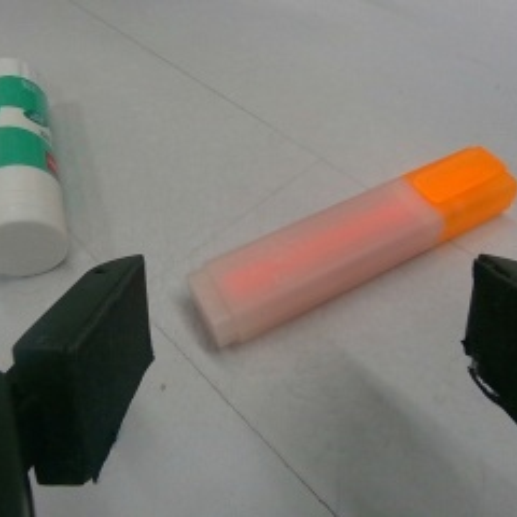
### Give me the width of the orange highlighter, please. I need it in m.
0.027 metres

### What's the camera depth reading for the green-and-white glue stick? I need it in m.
0.151 metres

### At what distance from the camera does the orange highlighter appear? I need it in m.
0.144 metres

